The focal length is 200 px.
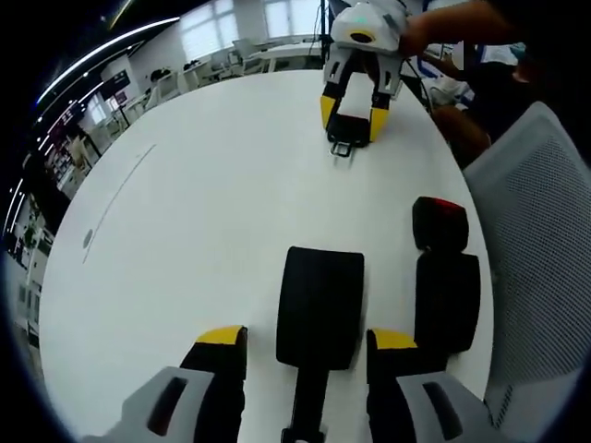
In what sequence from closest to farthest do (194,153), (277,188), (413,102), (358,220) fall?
(358,220)
(277,188)
(194,153)
(413,102)

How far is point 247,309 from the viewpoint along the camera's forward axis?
14.3cm

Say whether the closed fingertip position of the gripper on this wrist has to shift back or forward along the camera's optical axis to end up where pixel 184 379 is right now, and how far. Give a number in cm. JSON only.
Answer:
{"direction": "back", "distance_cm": 6.6}

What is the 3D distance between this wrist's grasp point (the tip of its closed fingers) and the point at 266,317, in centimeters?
4.1

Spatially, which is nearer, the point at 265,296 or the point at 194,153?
the point at 265,296

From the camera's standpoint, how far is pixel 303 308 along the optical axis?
0.375ft

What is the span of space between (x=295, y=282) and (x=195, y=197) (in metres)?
0.170

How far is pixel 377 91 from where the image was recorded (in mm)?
185

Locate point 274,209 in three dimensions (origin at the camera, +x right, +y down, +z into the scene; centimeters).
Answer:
(-2.9, -2.6, 18.8)

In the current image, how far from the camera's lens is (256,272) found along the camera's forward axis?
158mm

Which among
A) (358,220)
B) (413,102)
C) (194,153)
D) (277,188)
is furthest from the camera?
(413,102)

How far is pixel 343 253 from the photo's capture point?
12.9cm

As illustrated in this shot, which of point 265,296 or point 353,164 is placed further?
point 353,164

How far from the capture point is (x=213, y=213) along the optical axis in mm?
191

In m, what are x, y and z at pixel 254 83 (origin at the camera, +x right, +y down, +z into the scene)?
(-0.146, -0.442, 0.428)

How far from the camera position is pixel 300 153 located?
0.228 metres

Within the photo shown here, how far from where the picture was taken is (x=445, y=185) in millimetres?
193

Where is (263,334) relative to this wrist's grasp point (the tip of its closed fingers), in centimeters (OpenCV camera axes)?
(-3.5, 1.6, 1.8)

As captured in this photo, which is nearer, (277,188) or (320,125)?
(277,188)

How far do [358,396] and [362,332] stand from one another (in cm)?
5.2

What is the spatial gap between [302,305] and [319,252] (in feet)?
0.119

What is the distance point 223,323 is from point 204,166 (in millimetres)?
205

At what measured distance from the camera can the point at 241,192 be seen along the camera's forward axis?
202 mm

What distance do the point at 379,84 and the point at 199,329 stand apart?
1.075 ft

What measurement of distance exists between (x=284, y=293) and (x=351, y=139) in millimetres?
193

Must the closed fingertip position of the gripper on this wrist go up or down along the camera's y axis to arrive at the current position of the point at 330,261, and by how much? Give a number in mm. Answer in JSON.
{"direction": "up", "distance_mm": 42}

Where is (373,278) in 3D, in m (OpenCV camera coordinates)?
(0.055, 0.034, 0.149)
